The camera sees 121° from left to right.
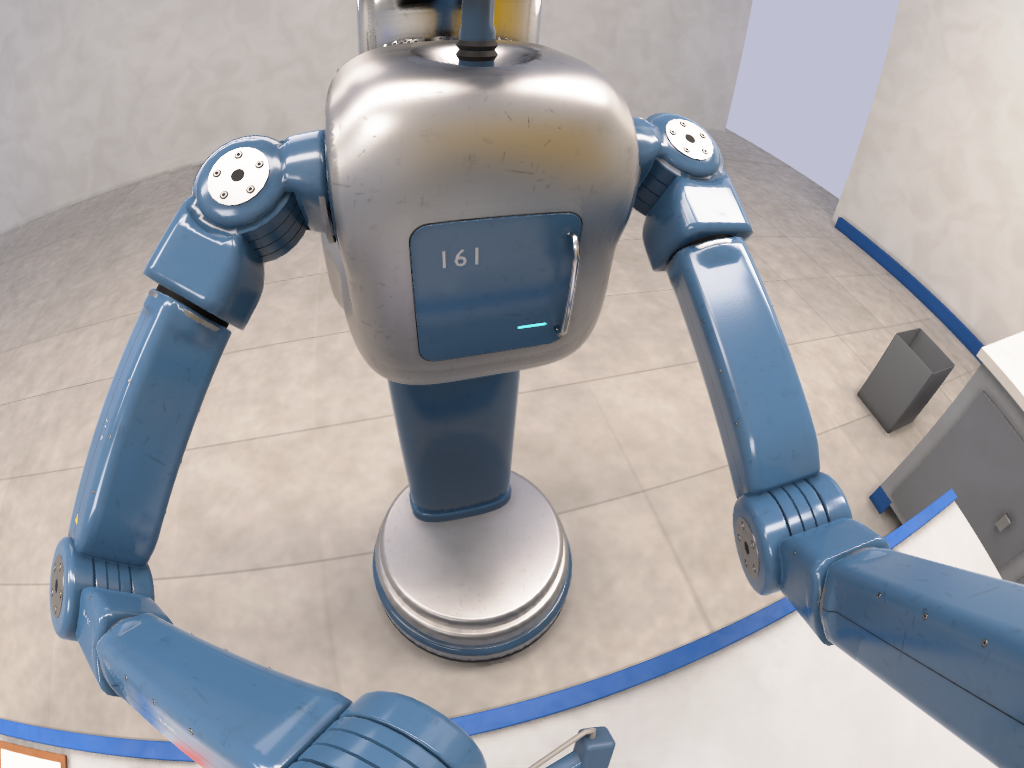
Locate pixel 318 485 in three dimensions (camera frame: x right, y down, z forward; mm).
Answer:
(-730, 383, 1704)

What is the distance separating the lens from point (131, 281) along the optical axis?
2635mm

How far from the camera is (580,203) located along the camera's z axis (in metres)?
0.465

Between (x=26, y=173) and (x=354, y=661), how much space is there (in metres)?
6.560

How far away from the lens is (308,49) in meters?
3.834

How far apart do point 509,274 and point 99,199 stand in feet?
19.963

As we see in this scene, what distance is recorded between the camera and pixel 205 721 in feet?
0.574

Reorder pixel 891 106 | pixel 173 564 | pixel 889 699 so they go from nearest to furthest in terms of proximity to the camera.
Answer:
pixel 889 699
pixel 173 564
pixel 891 106

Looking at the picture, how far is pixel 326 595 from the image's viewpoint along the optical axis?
1410 mm

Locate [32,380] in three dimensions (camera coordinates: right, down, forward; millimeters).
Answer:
(-2936, -21, 1934)

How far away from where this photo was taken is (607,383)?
216.4 cm

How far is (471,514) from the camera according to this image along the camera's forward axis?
52.31 inches

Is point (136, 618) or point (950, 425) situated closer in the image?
point (136, 618)

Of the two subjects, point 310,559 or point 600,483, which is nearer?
point 310,559

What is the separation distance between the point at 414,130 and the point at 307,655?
4.893 feet

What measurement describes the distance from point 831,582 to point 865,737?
1.362ft

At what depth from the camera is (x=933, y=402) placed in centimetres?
221.2

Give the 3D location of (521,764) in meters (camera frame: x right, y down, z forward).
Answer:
(0.011, 0.421, 0.422)

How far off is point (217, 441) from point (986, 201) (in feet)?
16.958

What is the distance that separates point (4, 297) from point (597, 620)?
5.121 m

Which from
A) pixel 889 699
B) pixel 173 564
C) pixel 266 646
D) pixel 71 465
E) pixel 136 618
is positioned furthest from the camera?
pixel 71 465

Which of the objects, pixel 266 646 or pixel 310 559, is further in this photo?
pixel 310 559

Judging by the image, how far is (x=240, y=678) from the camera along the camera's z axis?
0.703 ft
